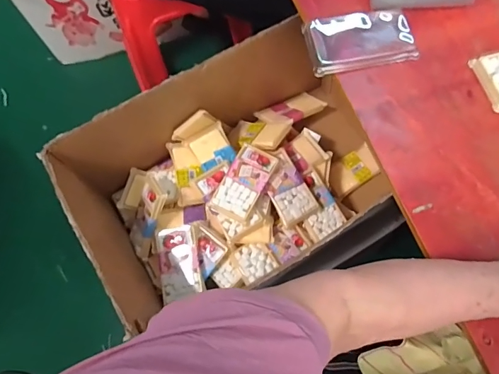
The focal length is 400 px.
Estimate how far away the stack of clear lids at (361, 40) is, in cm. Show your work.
Edges: (309, 49), (411, 30)
Physical span ≈ 13.4 cm
Span in the image = sqrt((411 - 309)^2 + (49 - 30)^2) = 104 px
Distance = focal length * physical span / span in the image = 400 * 13.4 / 104 = 51.5 cm
